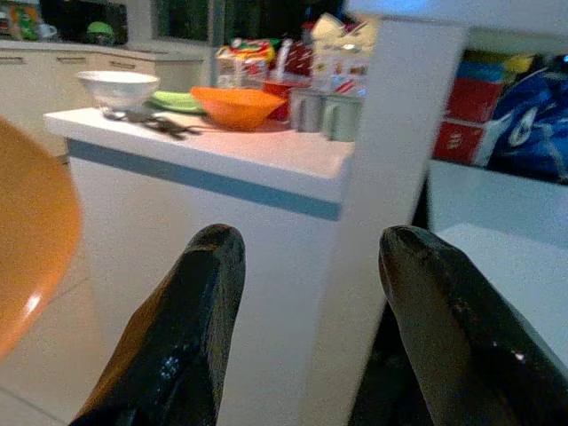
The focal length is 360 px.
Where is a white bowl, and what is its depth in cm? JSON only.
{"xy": [115, 89], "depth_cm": 69.6}
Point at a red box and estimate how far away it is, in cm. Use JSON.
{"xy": [480, 104], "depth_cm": 88.3}
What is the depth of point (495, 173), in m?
0.866
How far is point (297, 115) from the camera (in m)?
0.732
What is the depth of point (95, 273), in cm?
81.4
